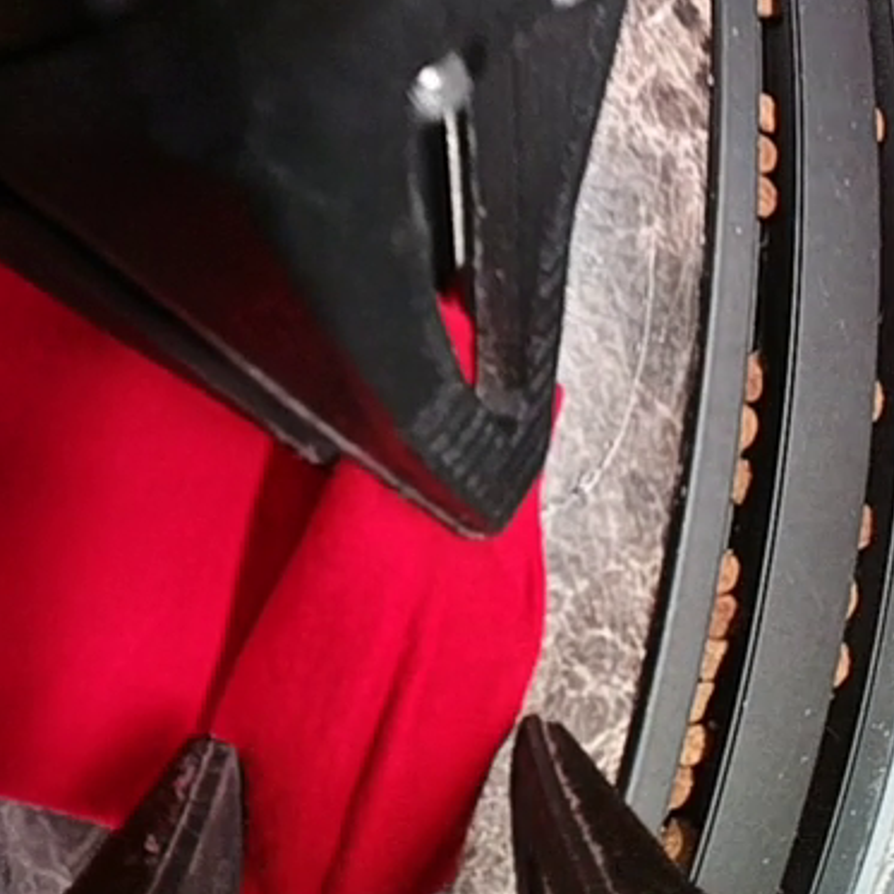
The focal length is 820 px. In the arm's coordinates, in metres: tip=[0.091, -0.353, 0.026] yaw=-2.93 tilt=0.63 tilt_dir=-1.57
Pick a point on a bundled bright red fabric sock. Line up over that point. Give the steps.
Bundled bright red fabric sock: at (68, 571)
Going straight down, the gripper lands at: (375, 756)
Error right in the picture ≈ -0.038 m
Error up in the picture ≈ 0.022 m
Picture right, in the arm's axes = (cos(yaw), sin(yaw)) = (cos(-2.93), sin(-2.93)) = (-0.978, -0.210)
Picture up, in the arm's axes = (-sin(yaw), cos(yaw)) = (0.210, -0.978)
Move = error right · picture right + error up · picture up = -0.038 · (-0.978, -0.210) + 0.022 · (0.210, -0.978) = (0.042, -0.014) m
New position = tip + move = (0.091, -0.353) + (0.042, -0.014) = (0.133, -0.367) m
Length of the move = √(0.042² + (-0.014)²) = 0.044 m
Lined up already (within 0.02 m)? 0.044 ≥ 0.02, so no
